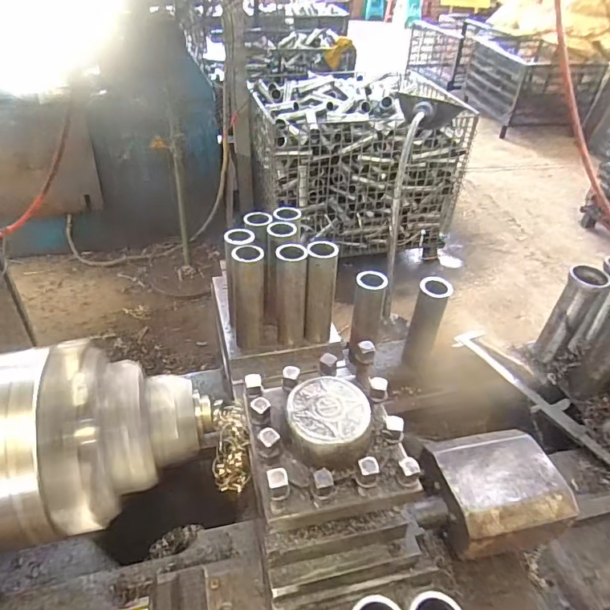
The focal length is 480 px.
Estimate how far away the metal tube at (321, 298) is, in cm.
74.7
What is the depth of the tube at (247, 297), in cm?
71.4
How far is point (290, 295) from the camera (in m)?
0.71
